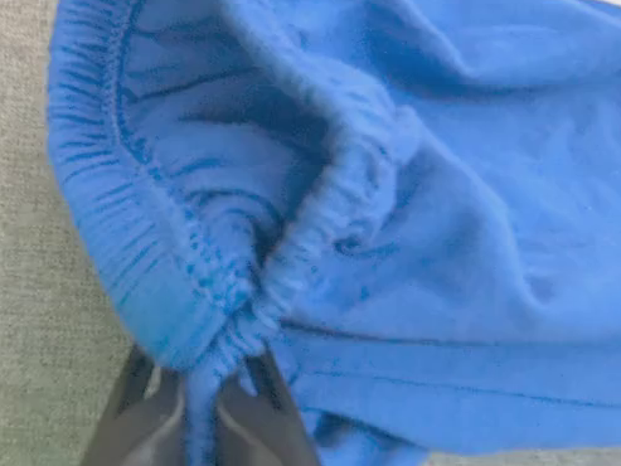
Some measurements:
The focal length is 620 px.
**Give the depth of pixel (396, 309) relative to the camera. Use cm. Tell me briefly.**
Pixel (396, 309) lies at roughly 15 centimetres from the camera.

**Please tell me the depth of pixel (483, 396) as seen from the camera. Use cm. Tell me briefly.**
The estimated depth of pixel (483, 396) from the camera is 17 centimetres.

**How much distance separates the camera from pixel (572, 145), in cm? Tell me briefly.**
Relative to the camera, pixel (572, 145) sits at a depth of 21 centimetres.

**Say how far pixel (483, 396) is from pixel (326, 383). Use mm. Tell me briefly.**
The vector from pixel (483, 396) to pixel (326, 383) has a length of 46 millimetres.

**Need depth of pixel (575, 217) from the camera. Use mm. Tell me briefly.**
The range from the camera to pixel (575, 217) is 200 millimetres.

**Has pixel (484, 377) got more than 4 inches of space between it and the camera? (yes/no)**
Yes.

